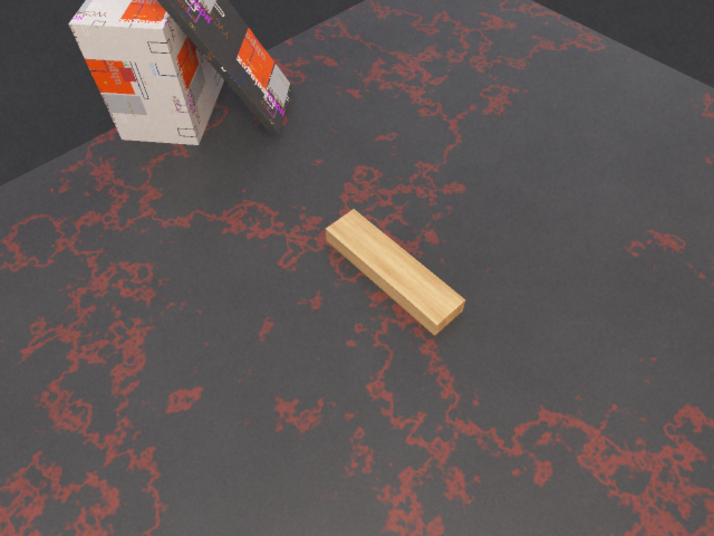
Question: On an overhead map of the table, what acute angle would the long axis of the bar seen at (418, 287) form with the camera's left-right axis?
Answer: ~47°.

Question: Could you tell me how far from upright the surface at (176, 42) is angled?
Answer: ~0°.

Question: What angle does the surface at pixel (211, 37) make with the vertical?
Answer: ~29°.

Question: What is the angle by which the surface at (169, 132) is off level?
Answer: ~90°.

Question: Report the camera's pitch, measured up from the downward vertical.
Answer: ~35°.

